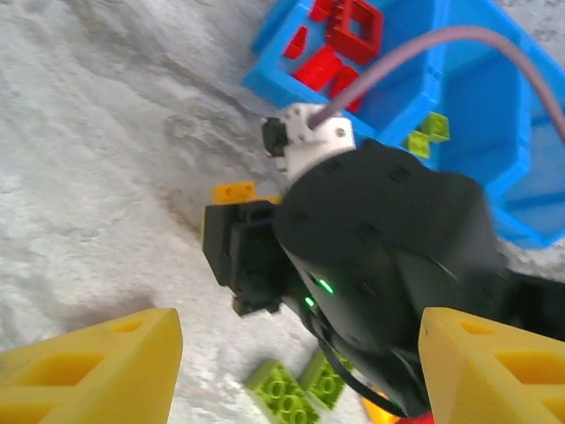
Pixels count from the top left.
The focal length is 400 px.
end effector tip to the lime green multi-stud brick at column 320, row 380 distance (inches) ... 11.6
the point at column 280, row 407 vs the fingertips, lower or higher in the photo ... lower
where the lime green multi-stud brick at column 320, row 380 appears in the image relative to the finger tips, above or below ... below
